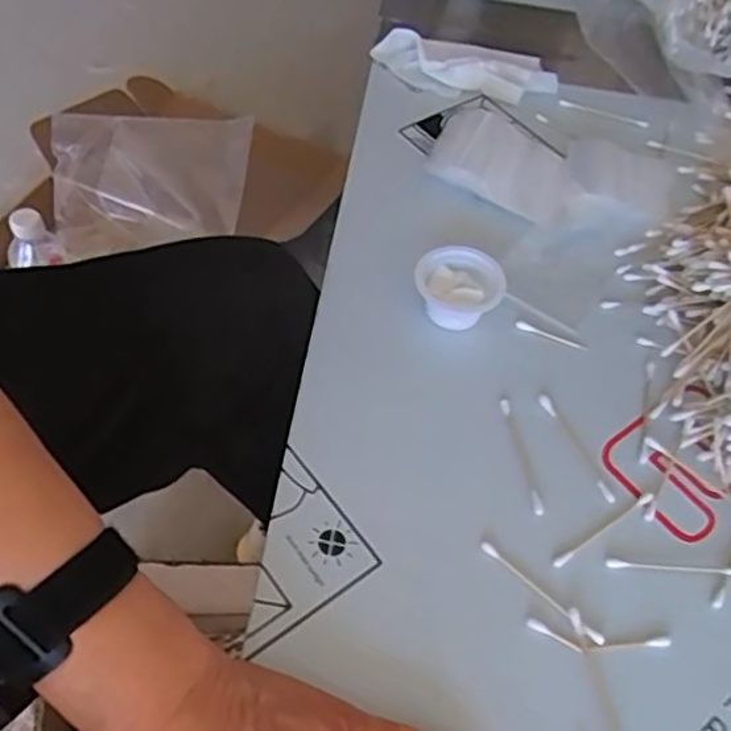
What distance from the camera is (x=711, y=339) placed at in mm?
448

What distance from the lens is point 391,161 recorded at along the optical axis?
1.819 ft

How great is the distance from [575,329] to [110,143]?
792 mm

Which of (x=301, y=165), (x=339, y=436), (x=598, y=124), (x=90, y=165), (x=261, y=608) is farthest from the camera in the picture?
(x=301, y=165)

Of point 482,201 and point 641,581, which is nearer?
point 641,581

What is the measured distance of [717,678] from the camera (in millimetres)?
355

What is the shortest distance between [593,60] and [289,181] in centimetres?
70.5

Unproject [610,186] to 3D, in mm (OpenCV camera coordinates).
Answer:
(175, -128, 536)

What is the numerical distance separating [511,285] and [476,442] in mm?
118

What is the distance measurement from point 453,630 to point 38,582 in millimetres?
191

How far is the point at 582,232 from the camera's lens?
1.662 feet

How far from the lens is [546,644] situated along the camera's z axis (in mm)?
358

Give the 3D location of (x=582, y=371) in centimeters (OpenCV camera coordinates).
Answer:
(13.1, 0.4, 45.3)

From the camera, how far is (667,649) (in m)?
0.36

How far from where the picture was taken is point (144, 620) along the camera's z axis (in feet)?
0.96

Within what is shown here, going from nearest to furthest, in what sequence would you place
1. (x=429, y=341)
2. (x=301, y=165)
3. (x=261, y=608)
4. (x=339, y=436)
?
(x=261, y=608), (x=339, y=436), (x=429, y=341), (x=301, y=165)

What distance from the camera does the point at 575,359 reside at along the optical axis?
45.7 centimetres

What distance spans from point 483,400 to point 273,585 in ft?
0.53

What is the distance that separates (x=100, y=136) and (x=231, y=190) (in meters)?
0.21

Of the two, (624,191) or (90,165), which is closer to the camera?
(624,191)

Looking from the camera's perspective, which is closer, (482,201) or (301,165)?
(482,201)

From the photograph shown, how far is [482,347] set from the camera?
18.24 inches

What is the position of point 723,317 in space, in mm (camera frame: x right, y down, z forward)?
(211, -28, 441)
